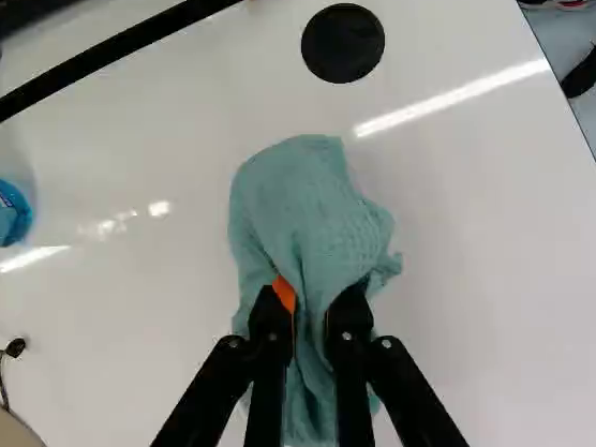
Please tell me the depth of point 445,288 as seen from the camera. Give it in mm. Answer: 254 millimeters
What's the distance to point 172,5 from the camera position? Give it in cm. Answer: 31.0 centimeters
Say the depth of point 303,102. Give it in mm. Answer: 288 millimeters
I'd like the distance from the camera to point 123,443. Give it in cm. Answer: 28.1 centimeters
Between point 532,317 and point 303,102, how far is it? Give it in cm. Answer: 32.5 centimeters
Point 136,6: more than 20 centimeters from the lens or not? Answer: yes
